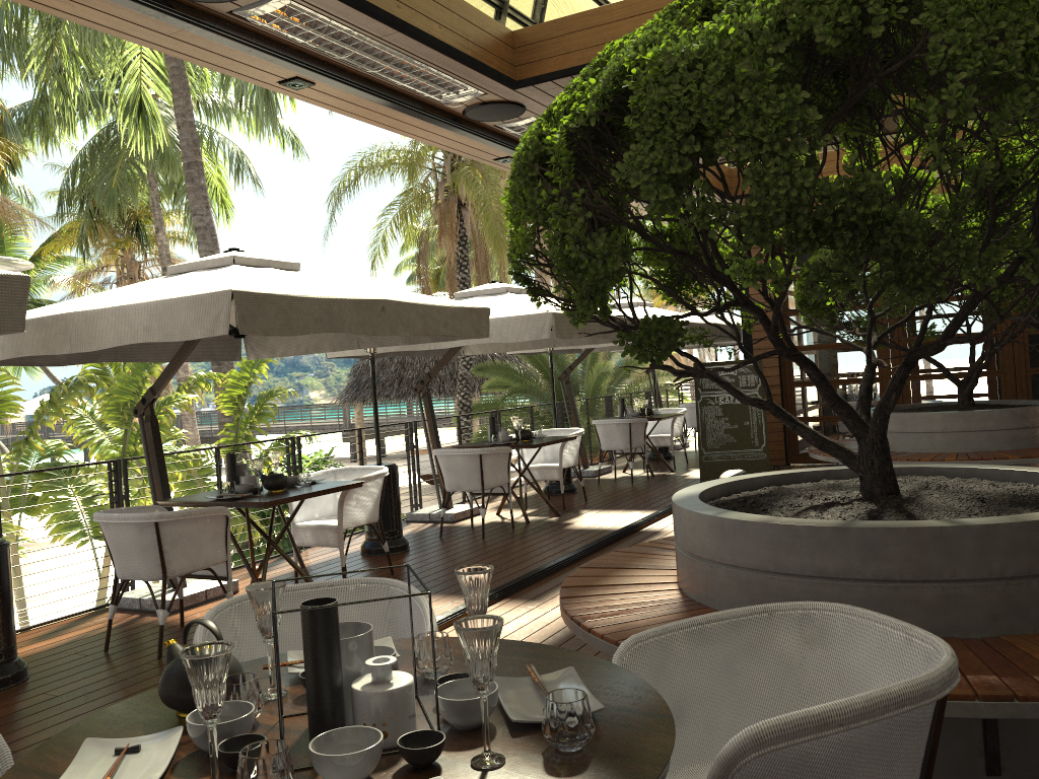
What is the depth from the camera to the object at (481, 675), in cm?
145.2
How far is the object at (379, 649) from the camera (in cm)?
202.1
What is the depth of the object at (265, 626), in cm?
184.4
